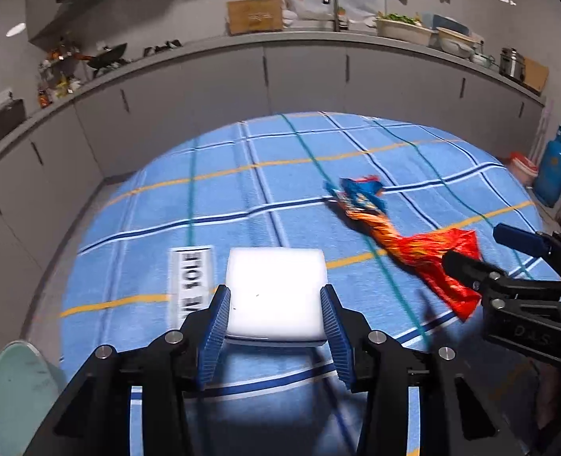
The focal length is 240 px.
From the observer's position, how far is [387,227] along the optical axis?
0.200 metres

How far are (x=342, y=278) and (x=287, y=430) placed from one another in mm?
120

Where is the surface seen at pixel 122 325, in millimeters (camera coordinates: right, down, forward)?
(-121, 75, 149)

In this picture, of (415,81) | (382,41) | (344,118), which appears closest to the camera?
(344,118)

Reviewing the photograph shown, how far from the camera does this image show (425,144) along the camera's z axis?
1.040 ft

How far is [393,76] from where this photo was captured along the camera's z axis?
108.4cm

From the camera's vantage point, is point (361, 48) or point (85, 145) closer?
point (361, 48)

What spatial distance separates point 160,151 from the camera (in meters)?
1.358

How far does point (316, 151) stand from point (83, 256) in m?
0.323

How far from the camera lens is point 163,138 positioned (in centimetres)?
130.2

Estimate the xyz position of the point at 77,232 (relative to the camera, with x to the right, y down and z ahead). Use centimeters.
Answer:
(-126.6, 2.3, 114.2)

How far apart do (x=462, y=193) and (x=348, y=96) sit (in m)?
1.172

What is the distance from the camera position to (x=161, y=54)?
36.32 inches

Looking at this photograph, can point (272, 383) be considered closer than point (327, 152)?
Yes

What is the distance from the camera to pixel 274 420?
0.362 ft

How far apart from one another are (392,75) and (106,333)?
153.3cm

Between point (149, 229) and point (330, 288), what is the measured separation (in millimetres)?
192

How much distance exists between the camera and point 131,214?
0.788ft

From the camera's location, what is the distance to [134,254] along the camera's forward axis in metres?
0.199

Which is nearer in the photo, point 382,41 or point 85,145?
point 382,41

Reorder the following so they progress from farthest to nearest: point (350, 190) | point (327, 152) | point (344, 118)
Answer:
1. point (344, 118)
2. point (327, 152)
3. point (350, 190)

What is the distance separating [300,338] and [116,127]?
5.394 feet

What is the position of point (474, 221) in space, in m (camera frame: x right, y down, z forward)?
(0.218, -0.008, 0.211)
